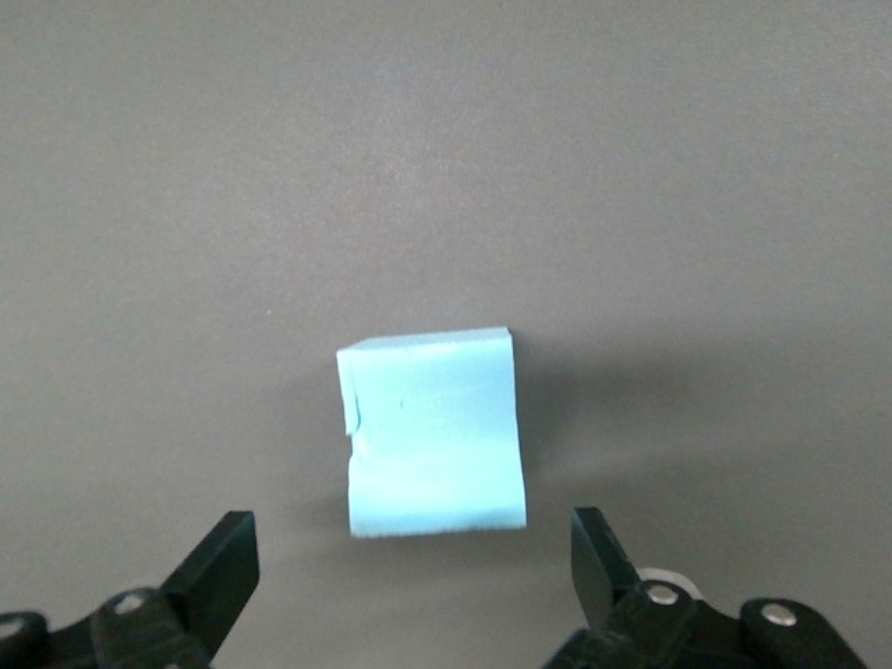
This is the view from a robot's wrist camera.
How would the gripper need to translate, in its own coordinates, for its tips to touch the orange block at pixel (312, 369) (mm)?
No orange block visible.

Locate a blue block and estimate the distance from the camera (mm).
(434, 434), 167 millimetres

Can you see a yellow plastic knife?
No.

